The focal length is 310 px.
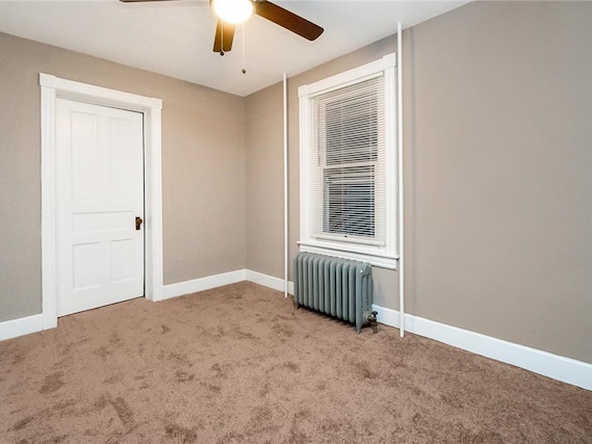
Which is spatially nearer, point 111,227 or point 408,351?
point 408,351

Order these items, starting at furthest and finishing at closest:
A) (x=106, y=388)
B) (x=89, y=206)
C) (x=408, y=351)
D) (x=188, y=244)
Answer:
(x=188, y=244) → (x=89, y=206) → (x=408, y=351) → (x=106, y=388)

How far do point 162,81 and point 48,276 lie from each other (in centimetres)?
234

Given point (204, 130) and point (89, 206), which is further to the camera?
point (204, 130)

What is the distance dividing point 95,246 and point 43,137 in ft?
3.79

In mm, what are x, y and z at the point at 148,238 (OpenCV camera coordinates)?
(-1731, 195, 3656)

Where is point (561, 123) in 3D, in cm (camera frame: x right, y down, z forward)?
(165, -61, 191)

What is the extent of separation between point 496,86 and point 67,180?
3825 mm

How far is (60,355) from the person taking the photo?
2.37 meters

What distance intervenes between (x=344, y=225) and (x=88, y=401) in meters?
2.42

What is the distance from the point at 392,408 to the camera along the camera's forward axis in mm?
1726

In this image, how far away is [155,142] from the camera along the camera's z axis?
354cm

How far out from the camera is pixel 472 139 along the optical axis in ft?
7.49

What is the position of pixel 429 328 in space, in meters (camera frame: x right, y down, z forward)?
(1.11, 0.88, 2.57)

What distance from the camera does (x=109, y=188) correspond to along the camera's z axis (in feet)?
11.1

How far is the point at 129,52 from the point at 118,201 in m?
1.52

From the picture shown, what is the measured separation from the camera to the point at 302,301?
323cm

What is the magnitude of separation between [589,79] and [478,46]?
734mm

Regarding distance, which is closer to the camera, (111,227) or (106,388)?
(106,388)

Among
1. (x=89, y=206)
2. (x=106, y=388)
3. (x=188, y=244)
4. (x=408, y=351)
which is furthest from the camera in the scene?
(x=188, y=244)

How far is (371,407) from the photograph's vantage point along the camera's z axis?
1738 millimetres

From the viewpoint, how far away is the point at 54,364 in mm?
2236

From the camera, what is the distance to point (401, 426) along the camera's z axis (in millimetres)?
1585
